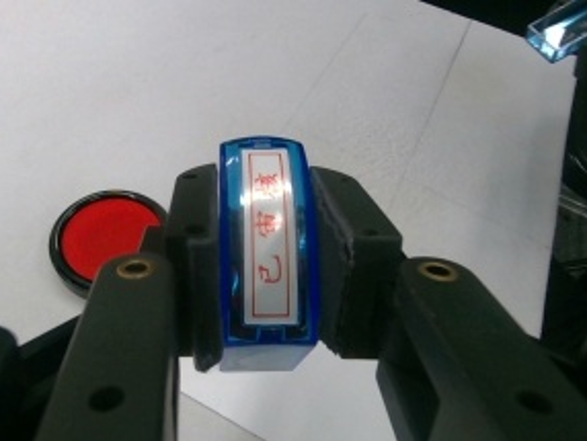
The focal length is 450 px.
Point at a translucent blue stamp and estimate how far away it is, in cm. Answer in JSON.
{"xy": [269, 259], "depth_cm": 10.1}
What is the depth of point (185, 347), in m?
0.094
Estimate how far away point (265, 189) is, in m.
0.105
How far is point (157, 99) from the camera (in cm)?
32.7
